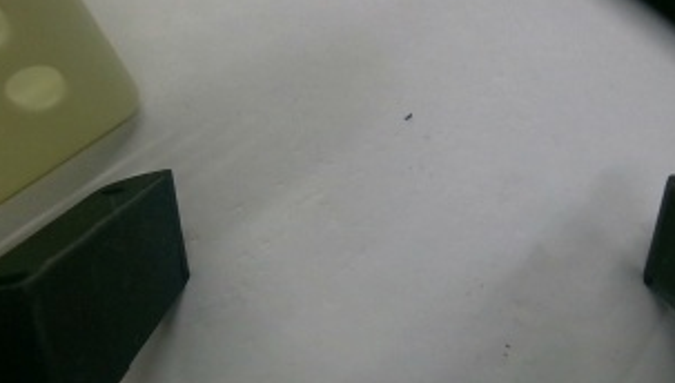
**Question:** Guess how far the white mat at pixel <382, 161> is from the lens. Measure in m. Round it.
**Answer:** Close to 0.11 metres.

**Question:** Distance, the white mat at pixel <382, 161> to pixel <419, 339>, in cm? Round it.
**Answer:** Just about 4 centimetres.

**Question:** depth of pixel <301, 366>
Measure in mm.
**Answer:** 89 millimetres, roughly.

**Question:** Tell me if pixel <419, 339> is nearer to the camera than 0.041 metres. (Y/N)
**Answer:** N.

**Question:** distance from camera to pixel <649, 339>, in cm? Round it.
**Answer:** About 9 centimetres from the camera.

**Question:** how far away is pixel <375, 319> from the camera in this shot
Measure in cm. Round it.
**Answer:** Maybe 9 centimetres.

